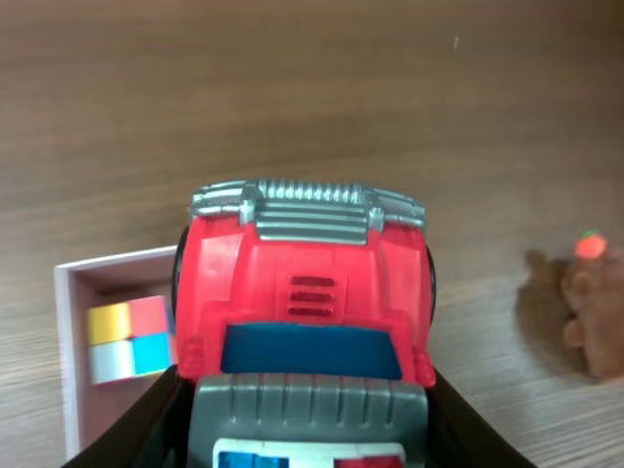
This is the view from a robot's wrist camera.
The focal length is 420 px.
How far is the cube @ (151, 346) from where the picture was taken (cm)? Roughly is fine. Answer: 28
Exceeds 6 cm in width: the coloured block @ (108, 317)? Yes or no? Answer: No
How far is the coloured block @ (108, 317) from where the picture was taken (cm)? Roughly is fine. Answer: 28
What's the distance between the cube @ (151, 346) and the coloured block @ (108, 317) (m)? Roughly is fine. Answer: 0.04
